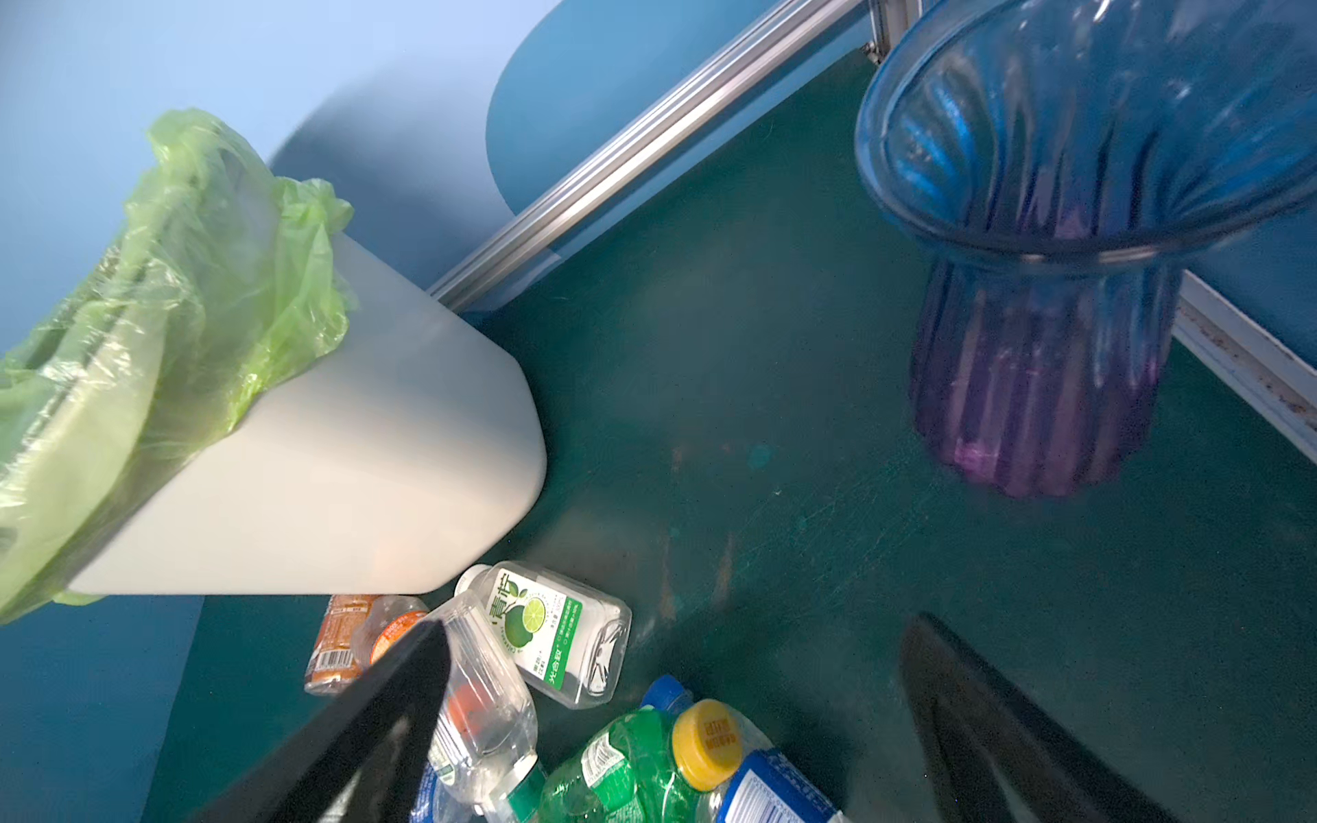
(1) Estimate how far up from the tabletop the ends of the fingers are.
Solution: 229 mm.
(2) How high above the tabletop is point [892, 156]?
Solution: 208 mm.
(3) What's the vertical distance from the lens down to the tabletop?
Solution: 321 mm.
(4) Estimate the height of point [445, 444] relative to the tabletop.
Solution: 124 mm.
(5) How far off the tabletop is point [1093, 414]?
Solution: 96 mm.
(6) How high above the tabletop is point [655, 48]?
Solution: 112 mm.
